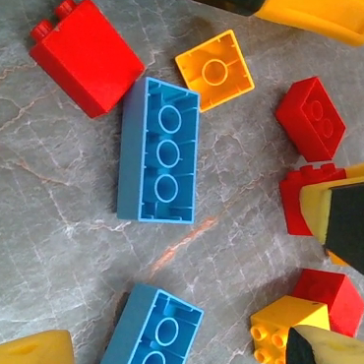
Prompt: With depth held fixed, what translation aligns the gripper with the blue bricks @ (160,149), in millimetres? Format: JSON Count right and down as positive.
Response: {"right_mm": -9, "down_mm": -16}

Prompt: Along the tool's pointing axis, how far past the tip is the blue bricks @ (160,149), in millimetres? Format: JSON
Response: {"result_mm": 108}

